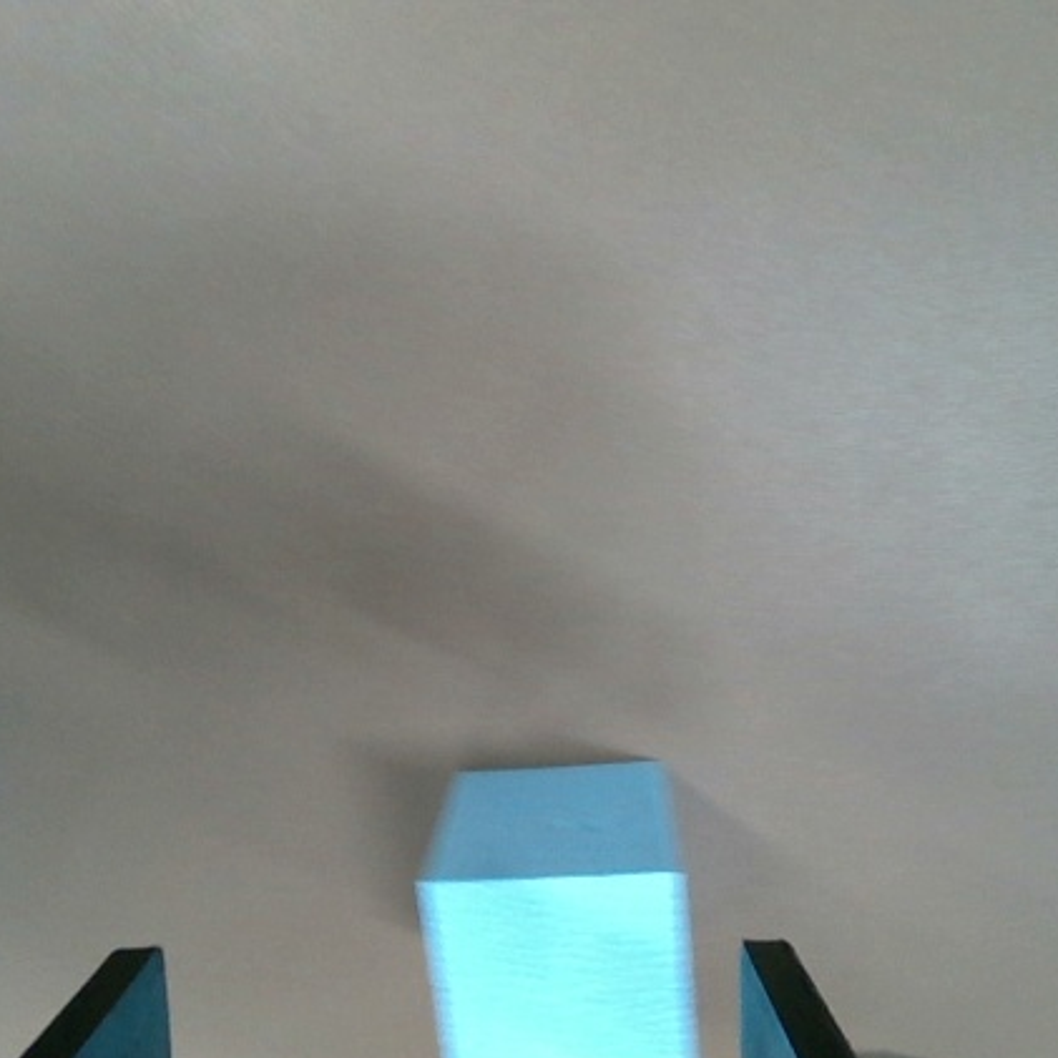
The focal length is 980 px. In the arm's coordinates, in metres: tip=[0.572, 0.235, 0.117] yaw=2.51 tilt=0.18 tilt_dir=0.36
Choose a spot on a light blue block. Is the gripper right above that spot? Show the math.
Light blue block: pixel (556, 923)
Where the gripper would land: (517, 707)
Error right in the image ~ 0.013 m
Error up in the image ~ -0.035 m
Image right, in the arm's axes = (cos(yaw), sin(yaw)) = (cos(2.51), sin(2.51)) = (-0.807, 0.590)
Image up, in the arm's axes = (-sin(yaw), cos(yaw)) = (-0.590, -0.807)
Move = error right * image right + error up * image up = 0.013 * (-0.807, 0.590) + (-0.035) * (-0.590, -0.807) = (0.010, 0.036) m
Goal = tip + move = (0.572, 0.235) + (0.010, 0.036) = (0.582, 0.271) m
Length of the move = sqrt(0.010**2 + 0.036**2) = 0.037 m
Lined up (within 0.02 m)? 0.037 >= 0.02, so no
